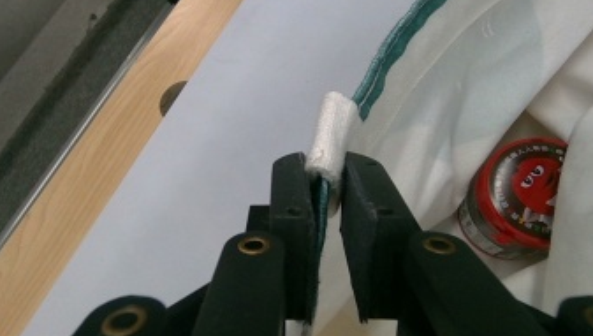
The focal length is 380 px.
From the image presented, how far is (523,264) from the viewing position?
0.801ft

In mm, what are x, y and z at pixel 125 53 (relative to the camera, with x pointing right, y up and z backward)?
(-562, 377, -1224)

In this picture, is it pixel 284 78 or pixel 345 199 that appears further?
pixel 284 78

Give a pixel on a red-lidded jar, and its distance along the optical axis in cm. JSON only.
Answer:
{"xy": [518, 194], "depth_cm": 22.0}

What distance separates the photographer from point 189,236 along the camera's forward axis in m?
0.325

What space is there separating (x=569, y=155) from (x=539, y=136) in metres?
0.030

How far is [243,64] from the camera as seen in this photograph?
37.7 centimetres

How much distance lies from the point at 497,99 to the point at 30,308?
0.418 m

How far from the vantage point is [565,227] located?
21.1 centimetres

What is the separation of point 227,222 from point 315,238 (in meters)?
0.251

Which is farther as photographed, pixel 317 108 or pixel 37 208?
pixel 37 208

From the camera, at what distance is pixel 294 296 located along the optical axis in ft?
0.263

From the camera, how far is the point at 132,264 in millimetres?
325

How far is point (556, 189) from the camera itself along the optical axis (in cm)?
21.8

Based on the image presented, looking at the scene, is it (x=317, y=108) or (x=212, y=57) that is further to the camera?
(x=212, y=57)

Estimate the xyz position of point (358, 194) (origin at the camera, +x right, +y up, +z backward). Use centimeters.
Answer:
(1.4, -0.6, -8.7)

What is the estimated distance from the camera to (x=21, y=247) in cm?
37.1

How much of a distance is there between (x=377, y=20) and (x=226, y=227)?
0.795 ft
